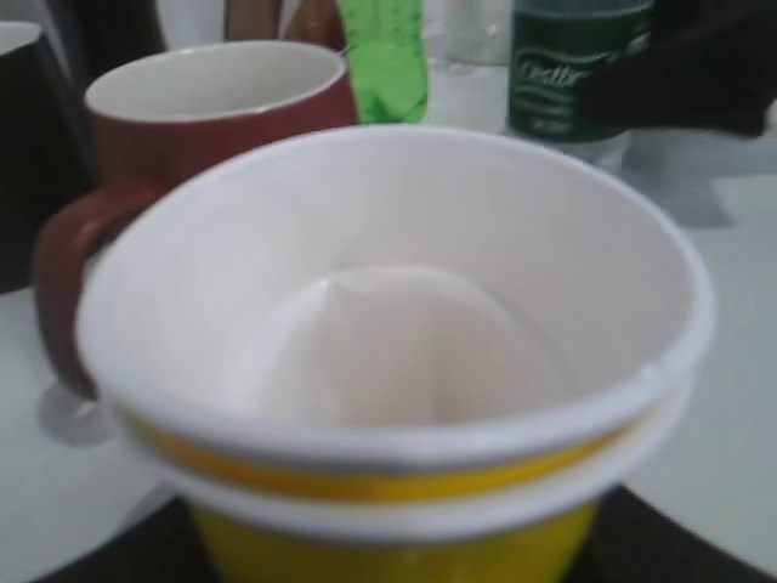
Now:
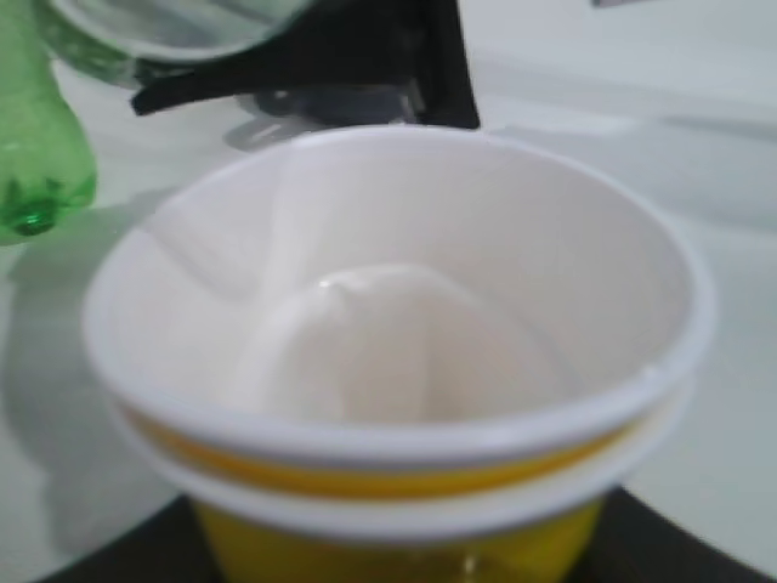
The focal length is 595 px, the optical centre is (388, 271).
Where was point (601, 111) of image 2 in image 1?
out of view
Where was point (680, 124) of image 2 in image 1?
out of view
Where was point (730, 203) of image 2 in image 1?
out of view
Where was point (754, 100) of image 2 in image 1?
out of view
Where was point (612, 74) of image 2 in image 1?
out of view
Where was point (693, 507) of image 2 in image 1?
out of view
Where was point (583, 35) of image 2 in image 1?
out of view
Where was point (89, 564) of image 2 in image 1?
on the gripper
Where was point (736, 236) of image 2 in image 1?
out of view
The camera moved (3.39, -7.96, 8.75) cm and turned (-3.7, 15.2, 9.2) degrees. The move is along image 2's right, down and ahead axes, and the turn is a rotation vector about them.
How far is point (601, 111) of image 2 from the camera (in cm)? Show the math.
Match in image 1: out of view, so can't triangulate
Depth by eye: about 32.7 cm
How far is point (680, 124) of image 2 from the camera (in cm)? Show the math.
Match in image 1: out of view, so can't triangulate
Depth by eye: about 31.1 cm
